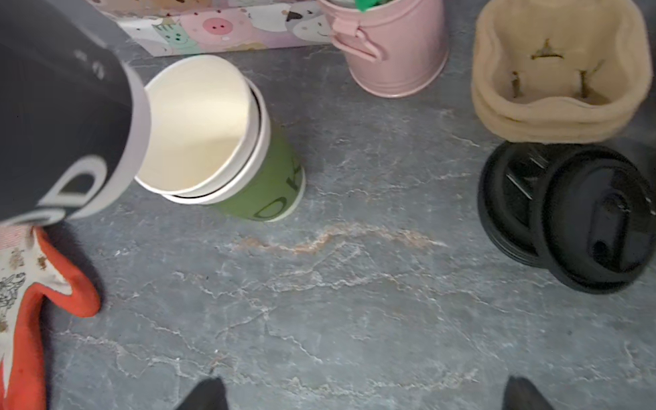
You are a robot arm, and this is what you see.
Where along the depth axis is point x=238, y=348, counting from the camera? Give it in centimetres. 37 cm.
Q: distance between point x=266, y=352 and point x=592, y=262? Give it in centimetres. 24 cm.
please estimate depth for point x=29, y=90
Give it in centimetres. 11 cm.
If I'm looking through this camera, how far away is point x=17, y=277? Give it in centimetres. 43 cm.
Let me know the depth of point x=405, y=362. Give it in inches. 13 in.
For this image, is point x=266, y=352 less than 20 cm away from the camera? No.
